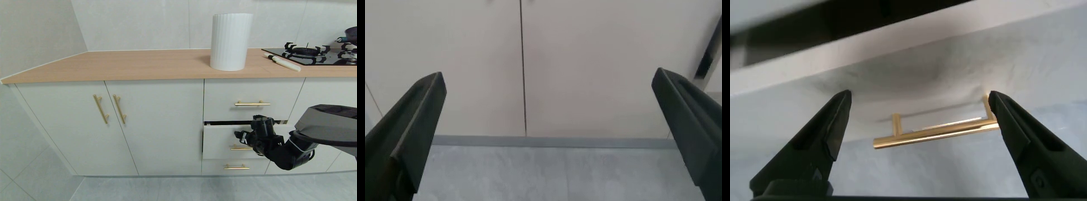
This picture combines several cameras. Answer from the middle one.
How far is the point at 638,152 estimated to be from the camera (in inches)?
34.85

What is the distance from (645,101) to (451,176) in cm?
58.6

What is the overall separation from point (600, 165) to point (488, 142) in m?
0.354

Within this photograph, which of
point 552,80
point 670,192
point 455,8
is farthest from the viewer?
point 670,192

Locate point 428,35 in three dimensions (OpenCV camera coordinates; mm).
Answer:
(-235, -132, 548)

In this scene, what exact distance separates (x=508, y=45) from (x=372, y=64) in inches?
12.26

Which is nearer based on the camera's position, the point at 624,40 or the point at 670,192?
the point at 624,40

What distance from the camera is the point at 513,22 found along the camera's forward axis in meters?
0.537

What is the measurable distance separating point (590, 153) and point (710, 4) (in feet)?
1.725

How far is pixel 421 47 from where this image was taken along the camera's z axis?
0.567 metres

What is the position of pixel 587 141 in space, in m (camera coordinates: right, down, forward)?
(0.135, 0.129, 0.884)

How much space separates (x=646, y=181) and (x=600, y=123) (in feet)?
0.782

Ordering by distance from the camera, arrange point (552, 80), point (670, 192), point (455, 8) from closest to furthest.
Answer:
point (455, 8)
point (552, 80)
point (670, 192)

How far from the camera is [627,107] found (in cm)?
71.3

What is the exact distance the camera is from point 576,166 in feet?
2.792

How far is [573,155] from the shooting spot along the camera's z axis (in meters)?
0.875

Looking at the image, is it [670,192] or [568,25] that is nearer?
[568,25]

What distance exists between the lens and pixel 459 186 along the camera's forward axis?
31.47 inches

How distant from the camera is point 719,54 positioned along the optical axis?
1.894ft

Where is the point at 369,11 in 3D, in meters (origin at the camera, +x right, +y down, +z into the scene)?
(-0.336, -0.172, 0.505)

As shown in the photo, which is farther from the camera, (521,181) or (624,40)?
(521,181)

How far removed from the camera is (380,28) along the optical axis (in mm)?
531

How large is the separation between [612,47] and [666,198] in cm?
48.1
